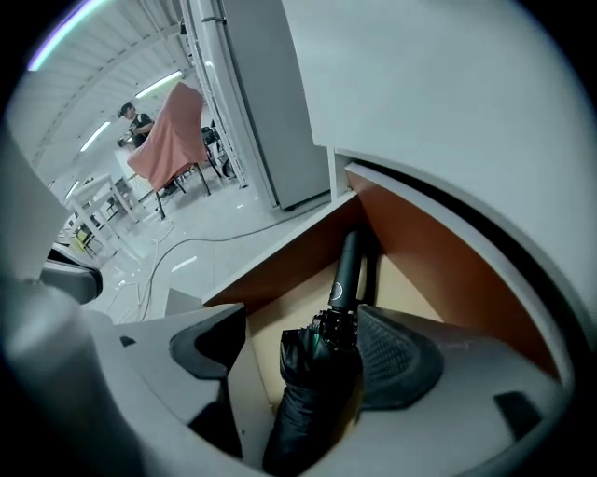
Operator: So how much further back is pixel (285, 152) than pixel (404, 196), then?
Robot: 33.5 centimeters
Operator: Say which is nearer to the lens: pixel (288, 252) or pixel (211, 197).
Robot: pixel (288, 252)
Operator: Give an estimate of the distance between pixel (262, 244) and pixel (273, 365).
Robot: 35.5 centimeters
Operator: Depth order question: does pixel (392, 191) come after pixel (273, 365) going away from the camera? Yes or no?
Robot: no
